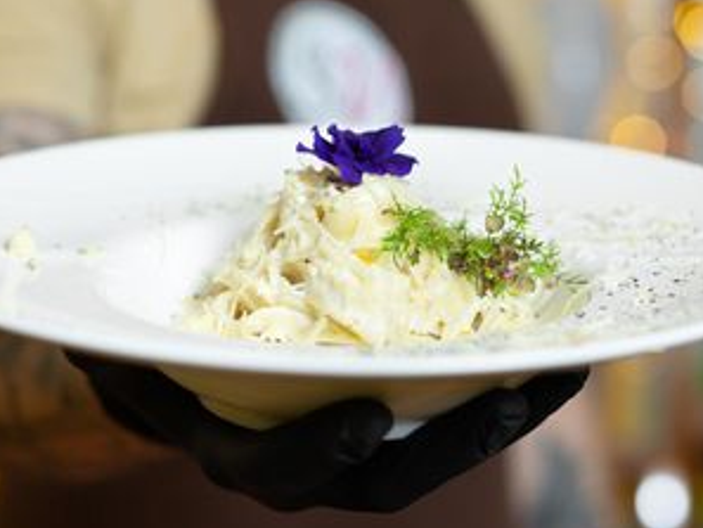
distance from camera to the spot at (13, 41)? Maybe 45.5 in.
Could you estimate how far the black glove is from the camera? The depth is 31.7 in.
70 in — is the green herb garnish closer than that to the camera? Reply YES or NO. YES
